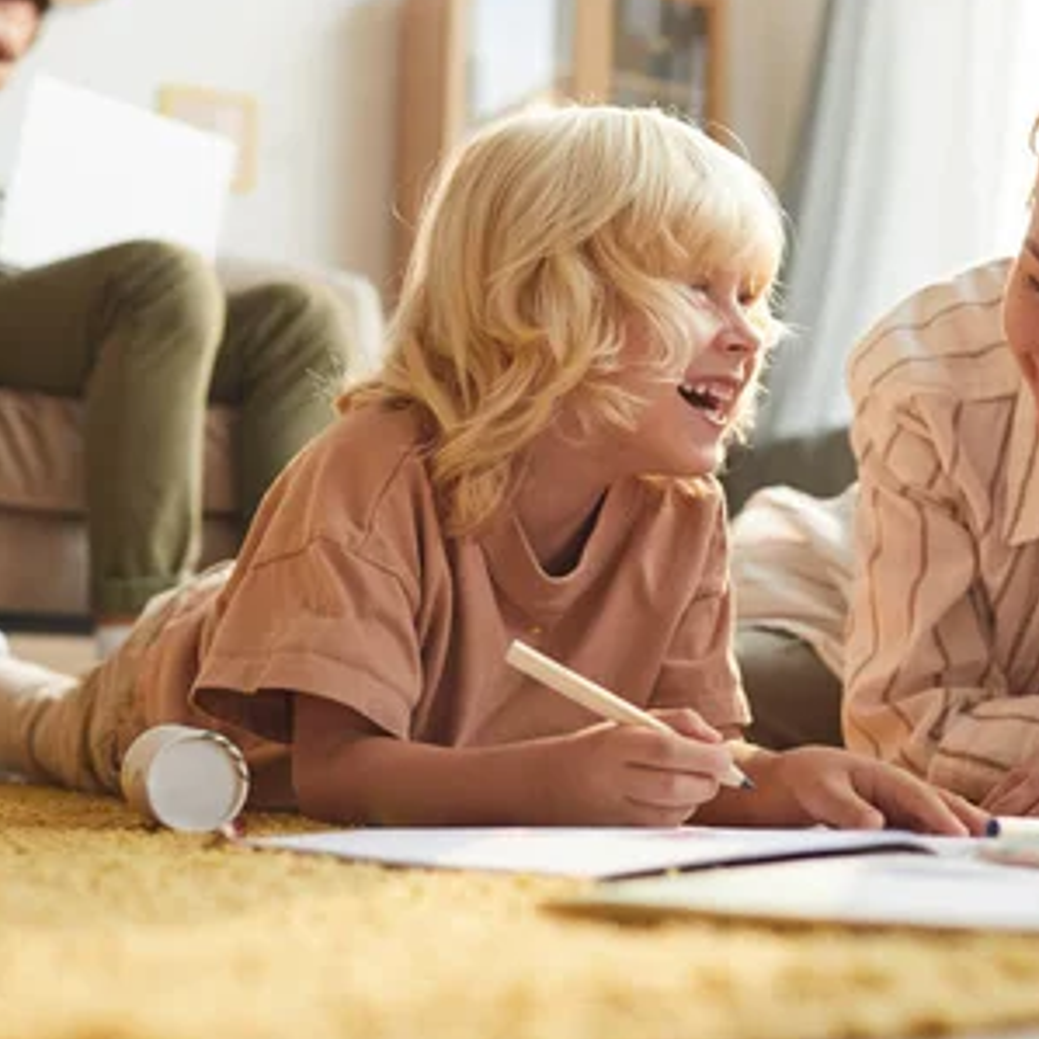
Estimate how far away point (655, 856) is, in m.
0.753
